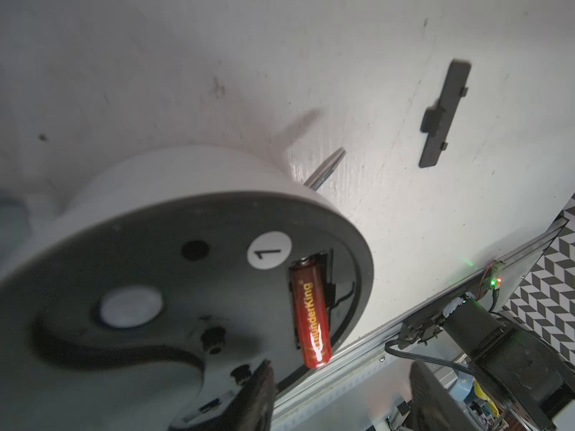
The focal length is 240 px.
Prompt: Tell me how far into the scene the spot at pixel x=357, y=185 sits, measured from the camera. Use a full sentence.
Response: The z-distance from the camera to the spot at pixel x=357, y=185 is 5.9 in.

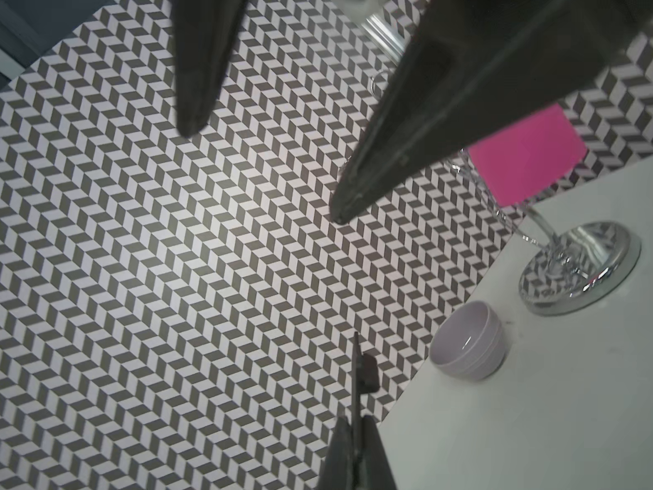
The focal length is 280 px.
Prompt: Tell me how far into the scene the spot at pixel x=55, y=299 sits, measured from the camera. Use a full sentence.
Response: The z-distance from the camera to the spot at pixel x=55, y=299 is 19.9 in.

